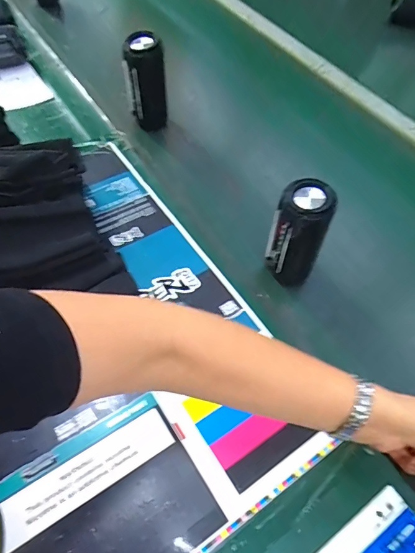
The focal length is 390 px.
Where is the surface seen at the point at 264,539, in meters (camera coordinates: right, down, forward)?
(0.053, 0.243, 0.365)

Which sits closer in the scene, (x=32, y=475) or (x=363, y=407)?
(x=363, y=407)

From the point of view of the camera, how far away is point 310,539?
0.369 meters

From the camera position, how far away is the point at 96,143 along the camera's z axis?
646 millimetres

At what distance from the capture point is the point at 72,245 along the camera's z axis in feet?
1.608

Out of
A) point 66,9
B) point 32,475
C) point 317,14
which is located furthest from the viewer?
point 317,14

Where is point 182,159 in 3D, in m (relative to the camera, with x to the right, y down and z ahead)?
(-0.045, -0.208, 0.701)

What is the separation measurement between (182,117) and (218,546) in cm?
66.6

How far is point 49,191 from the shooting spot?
1.621ft

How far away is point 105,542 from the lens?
1.151 feet

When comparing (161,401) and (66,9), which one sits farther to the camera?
(66,9)

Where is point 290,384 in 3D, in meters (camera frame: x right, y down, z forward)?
(0.066, 0.086, 0.313)

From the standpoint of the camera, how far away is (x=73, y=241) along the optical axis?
492 millimetres

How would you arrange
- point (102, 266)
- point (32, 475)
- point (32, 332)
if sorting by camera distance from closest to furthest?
point (32, 332) < point (32, 475) < point (102, 266)

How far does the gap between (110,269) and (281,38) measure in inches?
29.08

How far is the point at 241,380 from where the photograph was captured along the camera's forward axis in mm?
309

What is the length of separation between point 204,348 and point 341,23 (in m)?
1.438

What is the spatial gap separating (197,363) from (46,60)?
0.740 m

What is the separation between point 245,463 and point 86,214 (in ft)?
1.122

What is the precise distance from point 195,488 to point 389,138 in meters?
0.659

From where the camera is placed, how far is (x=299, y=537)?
1.208 ft

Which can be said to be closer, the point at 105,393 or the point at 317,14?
the point at 105,393

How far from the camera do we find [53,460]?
385mm
